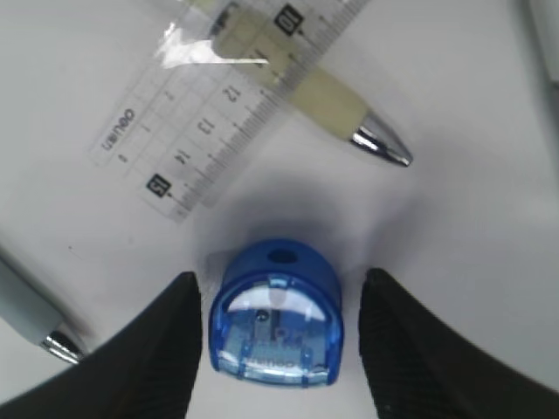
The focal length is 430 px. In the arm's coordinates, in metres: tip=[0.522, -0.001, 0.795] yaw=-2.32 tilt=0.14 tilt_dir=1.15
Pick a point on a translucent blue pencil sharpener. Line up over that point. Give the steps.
Translucent blue pencil sharpener: at (277, 317)
Where the gripper would land: (276, 282)
Error right in the picture ≈ 0.001 m
Error up in the picture ≈ -0.003 m
Picture right, in the arm's axes = (cos(yaw), sin(yaw)) = (cos(-2.32), sin(-2.32)) = (-0.681, -0.732)
Picture up, in the arm's axes = (-sin(yaw), cos(yaw)) = (0.732, -0.681)
Move = error right * picture right + error up * picture up = 0.001 * (-0.681, -0.732) + (-0.003) * (0.732, -0.681) = (-0.003, 0.001) m
Target = tip + move = (0.522, -0.001) + (-0.003, 0.001) = (0.519, 0.000) m
Distance to move = sqrt((-0.003)^2 + 0.001^2) = 0.003 m
Lined up before the move (within 0.02 m)? 0.003 < 0.02, so yes
